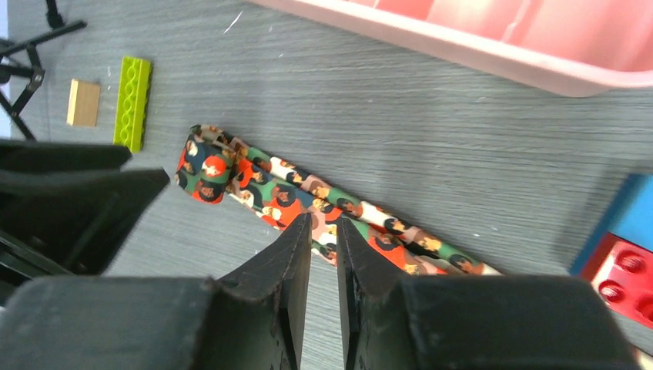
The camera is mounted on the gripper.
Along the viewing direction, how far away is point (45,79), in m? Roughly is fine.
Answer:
Its depth is about 0.44 m.
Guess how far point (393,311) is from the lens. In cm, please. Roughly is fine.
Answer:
4 cm, roughly.
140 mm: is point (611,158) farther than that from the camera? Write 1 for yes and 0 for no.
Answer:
1
